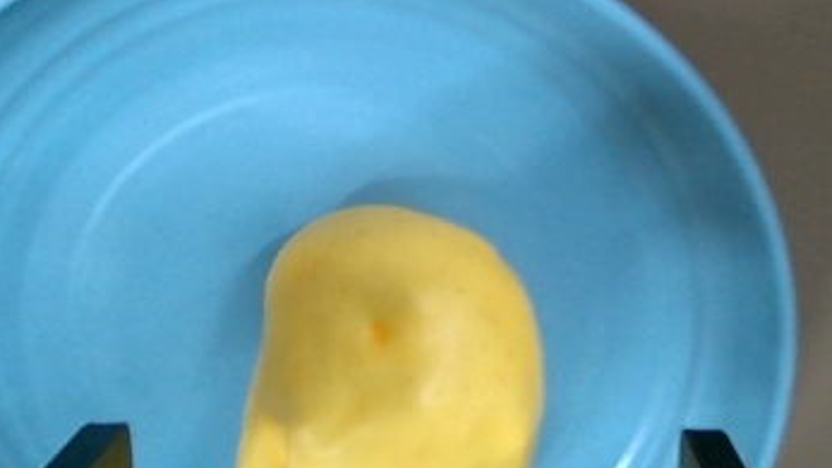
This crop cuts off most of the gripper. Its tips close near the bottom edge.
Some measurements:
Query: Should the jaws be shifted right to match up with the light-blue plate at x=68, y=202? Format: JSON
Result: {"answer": false}
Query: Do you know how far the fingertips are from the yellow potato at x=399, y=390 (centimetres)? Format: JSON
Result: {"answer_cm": 1.1}
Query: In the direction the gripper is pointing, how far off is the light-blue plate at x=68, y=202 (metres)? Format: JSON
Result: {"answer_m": 0.038}
